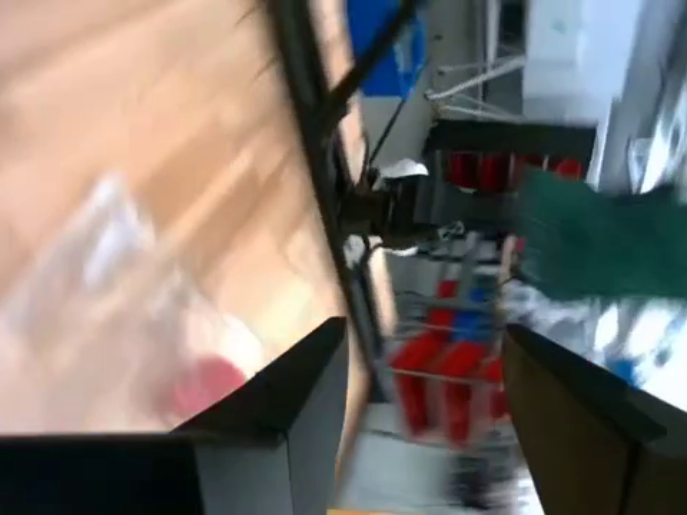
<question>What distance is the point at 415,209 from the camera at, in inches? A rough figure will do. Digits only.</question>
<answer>22</answer>
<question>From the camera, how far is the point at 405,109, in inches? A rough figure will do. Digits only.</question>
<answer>152</answer>
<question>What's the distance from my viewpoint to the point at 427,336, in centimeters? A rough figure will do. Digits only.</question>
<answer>340</answer>
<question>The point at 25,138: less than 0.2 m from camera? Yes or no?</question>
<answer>No</answer>
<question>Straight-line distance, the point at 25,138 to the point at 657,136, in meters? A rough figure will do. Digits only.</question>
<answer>5.34</answer>
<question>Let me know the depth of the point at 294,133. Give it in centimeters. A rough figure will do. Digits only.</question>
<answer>53</answer>
